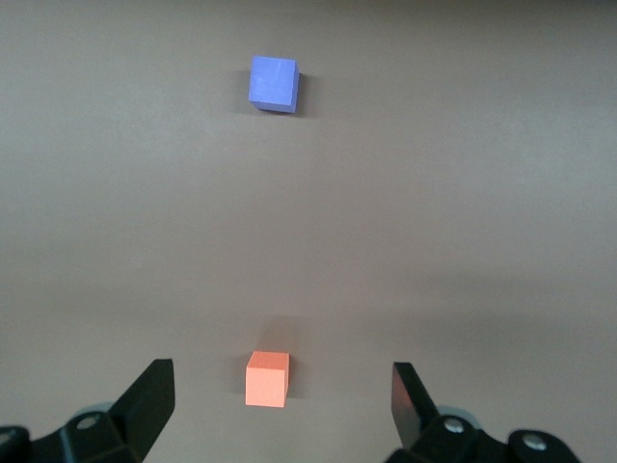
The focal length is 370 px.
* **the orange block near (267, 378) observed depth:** 57.3 cm
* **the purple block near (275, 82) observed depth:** 50.8 cm
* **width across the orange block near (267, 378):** 6.7 cm
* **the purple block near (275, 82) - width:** 7.0 cm
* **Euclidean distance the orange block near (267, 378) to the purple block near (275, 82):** 43.5 cm
